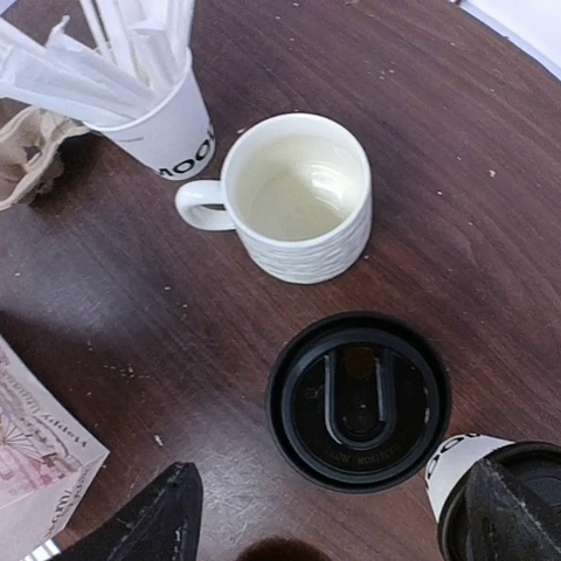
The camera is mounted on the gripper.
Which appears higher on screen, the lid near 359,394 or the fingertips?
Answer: the lid near 359,394
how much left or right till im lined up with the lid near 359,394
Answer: right 1.2 cm
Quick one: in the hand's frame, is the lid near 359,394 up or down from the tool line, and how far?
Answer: down 2.9 cm
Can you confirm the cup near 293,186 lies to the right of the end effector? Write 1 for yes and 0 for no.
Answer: 0
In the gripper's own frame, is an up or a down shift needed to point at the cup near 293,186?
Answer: up
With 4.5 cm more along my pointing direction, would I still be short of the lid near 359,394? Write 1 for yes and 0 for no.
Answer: 1
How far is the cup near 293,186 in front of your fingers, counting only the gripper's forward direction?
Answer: 25.1 cm
